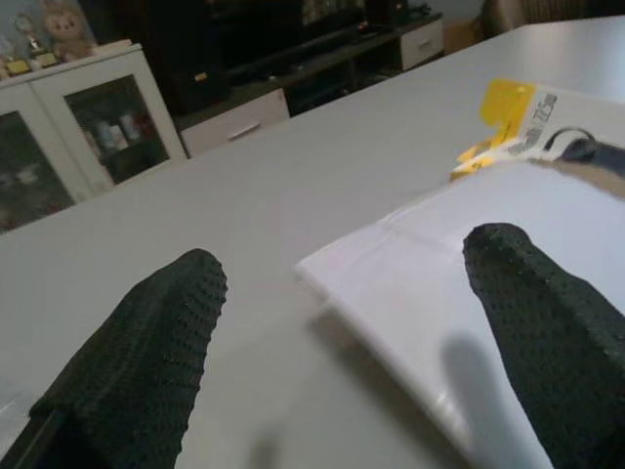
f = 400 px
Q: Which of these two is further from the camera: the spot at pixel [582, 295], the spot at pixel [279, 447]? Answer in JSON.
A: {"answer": "spot at pixel [279, 447]"}
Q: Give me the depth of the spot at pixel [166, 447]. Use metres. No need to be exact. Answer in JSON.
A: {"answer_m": 0.07}
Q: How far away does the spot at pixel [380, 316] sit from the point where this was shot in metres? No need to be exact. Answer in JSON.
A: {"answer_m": 0.15}
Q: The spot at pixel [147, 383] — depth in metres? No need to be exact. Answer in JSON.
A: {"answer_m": 0.06}
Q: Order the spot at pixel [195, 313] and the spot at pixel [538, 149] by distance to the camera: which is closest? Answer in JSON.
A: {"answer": "spot at pixel [195, 313]"}
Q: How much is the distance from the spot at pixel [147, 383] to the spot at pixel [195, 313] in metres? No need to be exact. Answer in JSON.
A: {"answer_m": 0.02}
